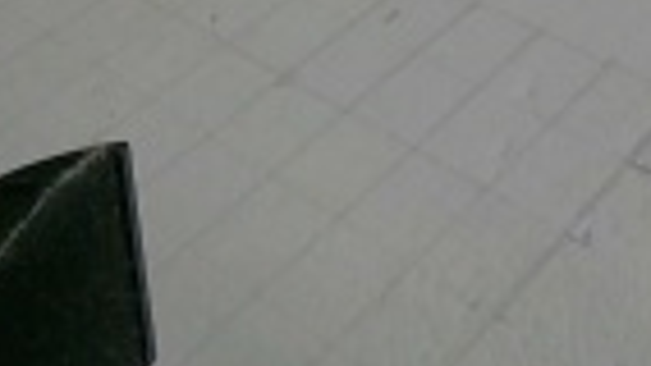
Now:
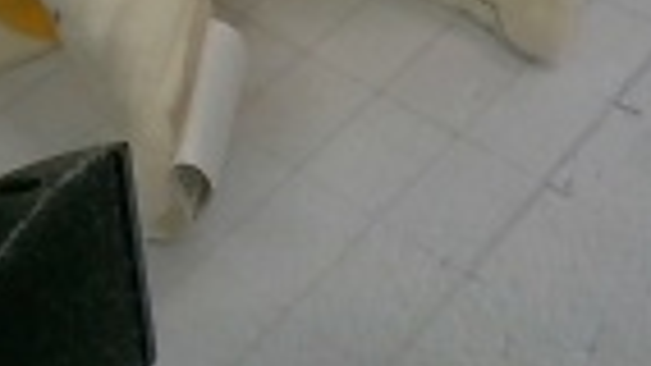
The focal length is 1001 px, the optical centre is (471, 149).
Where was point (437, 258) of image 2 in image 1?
[468, 300]
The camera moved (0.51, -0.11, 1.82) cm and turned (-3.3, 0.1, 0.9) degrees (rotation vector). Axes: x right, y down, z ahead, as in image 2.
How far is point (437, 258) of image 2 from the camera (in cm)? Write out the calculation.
In image 1: (468, 300)
Lens distortion: small
Corrected for the turn = (468, 300) rotated by (3.3, -0.1, -0.9) degrees = (468, 242)
Shift in x = 468 - 437 = 31 px
Pixels from centre = 468 - 471 = -3 px
Depth = (focal length * move right - pixels from centre * move ahead) / shift = (1001 * 0.51 - (-3) * 1.82) / 31 = (510.51 - (-5.46)) / 31 = 515.97 / 31 = 16.6 cm
